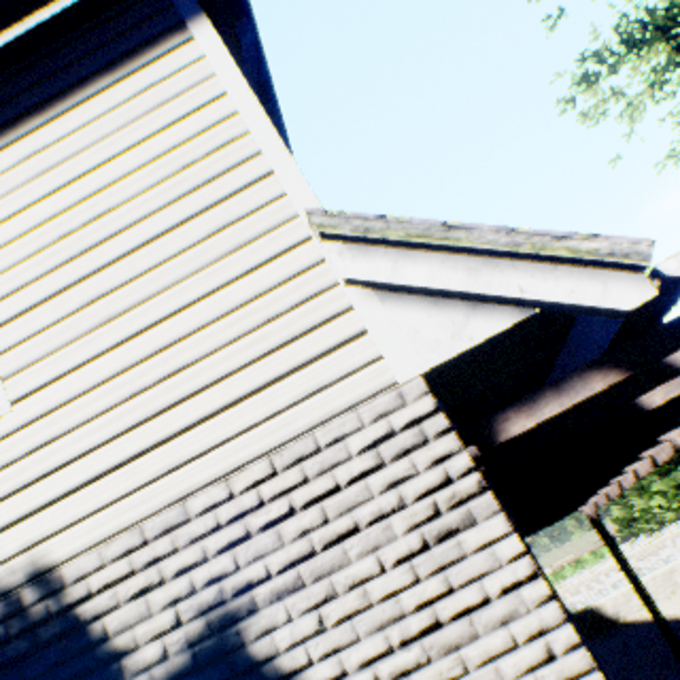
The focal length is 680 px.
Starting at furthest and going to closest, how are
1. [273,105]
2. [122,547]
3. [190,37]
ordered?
[273,105], [190,37], [122,547]

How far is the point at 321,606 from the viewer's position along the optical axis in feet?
10.3

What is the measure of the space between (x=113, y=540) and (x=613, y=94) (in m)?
29.7

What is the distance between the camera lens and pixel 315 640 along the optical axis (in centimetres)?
309

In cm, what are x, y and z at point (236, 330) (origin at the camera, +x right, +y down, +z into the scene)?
(-58, -3, 383)

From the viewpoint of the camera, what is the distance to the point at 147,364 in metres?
3.81

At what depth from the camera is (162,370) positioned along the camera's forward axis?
3.78 metres

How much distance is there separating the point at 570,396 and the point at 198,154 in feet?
8.50

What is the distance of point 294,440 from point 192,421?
581mm

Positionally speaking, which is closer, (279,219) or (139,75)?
(279,219)

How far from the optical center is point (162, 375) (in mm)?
3774

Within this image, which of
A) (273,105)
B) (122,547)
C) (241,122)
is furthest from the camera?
(273,105)

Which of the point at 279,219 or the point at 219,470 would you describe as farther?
the point at 279,219

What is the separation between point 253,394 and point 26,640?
1.77m

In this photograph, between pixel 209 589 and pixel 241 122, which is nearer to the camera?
pixel 209 589

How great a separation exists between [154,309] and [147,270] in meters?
0.25

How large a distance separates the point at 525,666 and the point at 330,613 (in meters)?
0.93

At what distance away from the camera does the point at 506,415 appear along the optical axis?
3.73 meters

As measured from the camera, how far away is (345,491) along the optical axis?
338 centimetres

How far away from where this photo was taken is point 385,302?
3781 mm

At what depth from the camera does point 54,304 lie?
4048 millimetres

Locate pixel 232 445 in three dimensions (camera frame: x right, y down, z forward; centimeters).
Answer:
(-58, 57, 355)

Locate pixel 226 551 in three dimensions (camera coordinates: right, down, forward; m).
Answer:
(-0.58, 1.08, 3.32)
